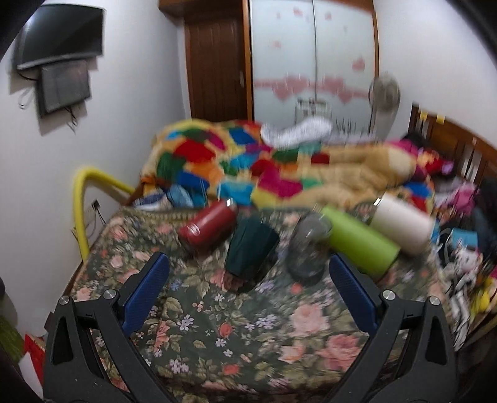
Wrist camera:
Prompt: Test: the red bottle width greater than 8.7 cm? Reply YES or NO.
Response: NO

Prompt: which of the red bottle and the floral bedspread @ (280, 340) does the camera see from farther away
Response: the red bottle

